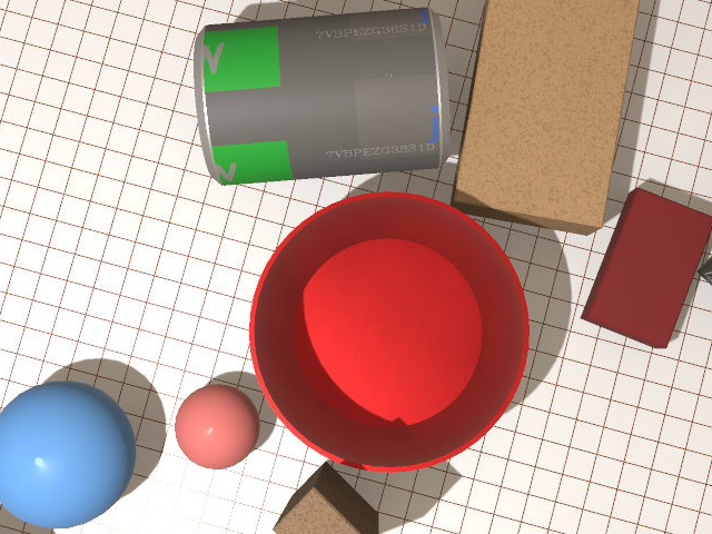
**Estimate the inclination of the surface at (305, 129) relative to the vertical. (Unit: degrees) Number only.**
55

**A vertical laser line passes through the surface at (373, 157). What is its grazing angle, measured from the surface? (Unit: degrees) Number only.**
26

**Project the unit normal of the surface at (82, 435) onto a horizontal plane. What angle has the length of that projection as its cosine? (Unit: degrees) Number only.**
54

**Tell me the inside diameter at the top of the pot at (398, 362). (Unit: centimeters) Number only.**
12

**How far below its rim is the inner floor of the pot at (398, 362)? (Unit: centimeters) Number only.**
6

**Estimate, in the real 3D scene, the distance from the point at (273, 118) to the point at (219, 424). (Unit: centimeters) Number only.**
14

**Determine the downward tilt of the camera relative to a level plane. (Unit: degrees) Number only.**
86

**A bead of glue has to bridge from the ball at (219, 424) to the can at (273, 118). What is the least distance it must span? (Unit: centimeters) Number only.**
9

